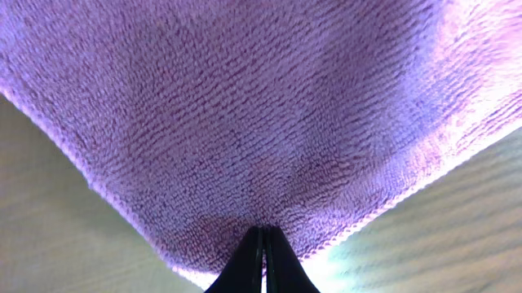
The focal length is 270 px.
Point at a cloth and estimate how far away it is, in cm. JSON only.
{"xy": [261, 114], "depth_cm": 8.4}
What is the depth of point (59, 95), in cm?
8.1
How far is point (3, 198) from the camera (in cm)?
8.5
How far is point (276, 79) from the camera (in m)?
0.081
